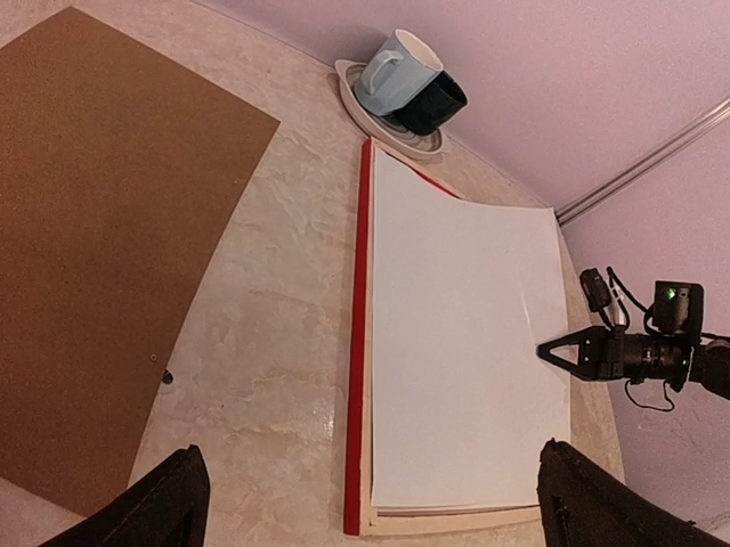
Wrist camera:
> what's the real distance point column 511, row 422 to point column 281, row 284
288 millimetres.
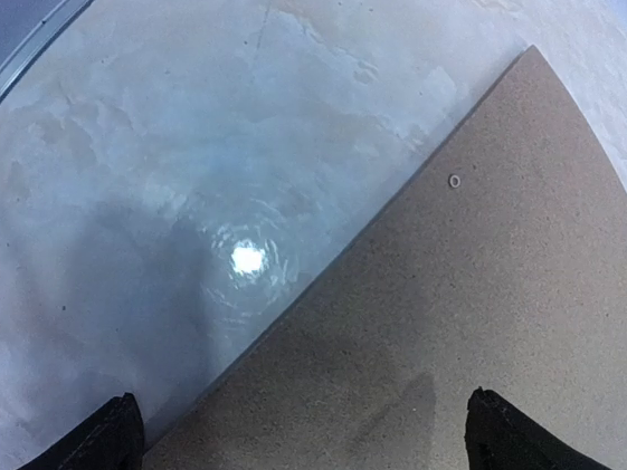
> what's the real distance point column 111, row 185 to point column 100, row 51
45 millimetres.
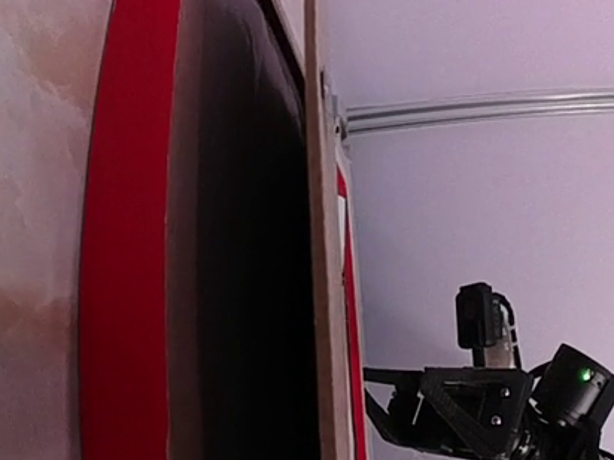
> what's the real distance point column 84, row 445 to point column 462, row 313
379 millimetres.
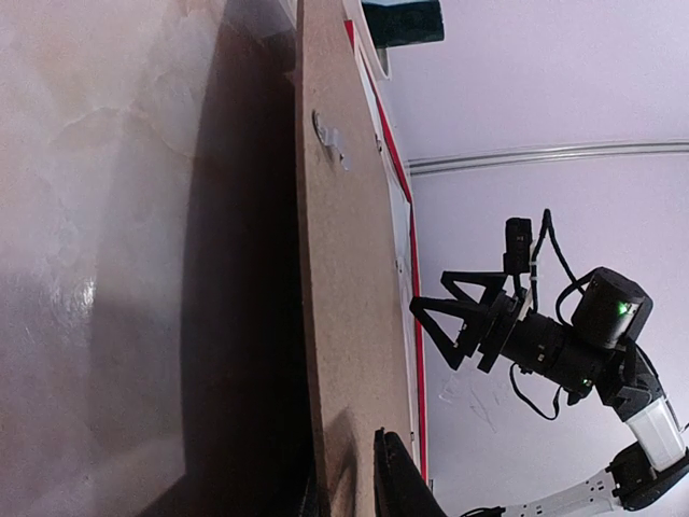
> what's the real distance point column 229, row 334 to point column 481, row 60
612 millimetres.
